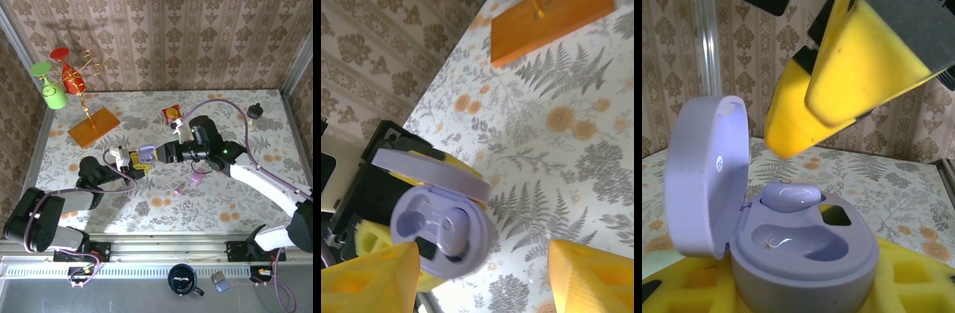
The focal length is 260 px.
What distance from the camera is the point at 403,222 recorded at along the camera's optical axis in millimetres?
139

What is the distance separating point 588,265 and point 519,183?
29.6 cm

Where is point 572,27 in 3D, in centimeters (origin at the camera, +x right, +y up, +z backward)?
(15.0, 20.3, -39.6)

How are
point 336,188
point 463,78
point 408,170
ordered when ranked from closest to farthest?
point 408,170
point 336,188
point 463,78

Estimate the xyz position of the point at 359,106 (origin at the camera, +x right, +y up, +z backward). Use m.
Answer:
(-0.288, 0.123, -0.620)

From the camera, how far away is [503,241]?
346 mm

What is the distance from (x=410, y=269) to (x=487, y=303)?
29.0cm

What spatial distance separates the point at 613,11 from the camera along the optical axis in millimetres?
368

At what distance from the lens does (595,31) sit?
37.5 cm

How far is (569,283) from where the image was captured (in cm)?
7.4

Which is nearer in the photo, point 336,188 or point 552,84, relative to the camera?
point 336,188

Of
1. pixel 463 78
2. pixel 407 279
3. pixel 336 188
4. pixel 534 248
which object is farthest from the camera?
pixel 463 78

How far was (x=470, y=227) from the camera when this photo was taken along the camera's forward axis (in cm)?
11.8

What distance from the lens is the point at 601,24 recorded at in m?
0.374

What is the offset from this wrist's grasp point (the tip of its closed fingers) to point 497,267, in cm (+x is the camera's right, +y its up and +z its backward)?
(2.4, -11.2, -24.4)

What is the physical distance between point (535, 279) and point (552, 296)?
2.6 cm

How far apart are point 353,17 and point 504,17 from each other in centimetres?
31.7

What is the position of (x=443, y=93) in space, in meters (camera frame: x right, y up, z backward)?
(-0.076, 0.139, -0.564)

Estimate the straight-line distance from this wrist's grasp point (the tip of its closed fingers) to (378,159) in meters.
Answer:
0.061

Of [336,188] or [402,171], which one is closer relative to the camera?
[402,171]

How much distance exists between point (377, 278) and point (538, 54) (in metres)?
0.438

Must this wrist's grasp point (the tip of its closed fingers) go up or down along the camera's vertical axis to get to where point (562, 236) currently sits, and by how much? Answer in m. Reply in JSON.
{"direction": "down", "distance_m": 0.060}

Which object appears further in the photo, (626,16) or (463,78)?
(463,78)

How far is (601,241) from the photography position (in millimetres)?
273

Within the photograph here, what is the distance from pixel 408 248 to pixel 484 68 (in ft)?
1.546

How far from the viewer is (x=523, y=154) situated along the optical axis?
37.6 cm

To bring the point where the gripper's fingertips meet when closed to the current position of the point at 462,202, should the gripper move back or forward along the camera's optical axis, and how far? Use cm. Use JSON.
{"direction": "forward", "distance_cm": 3.0}
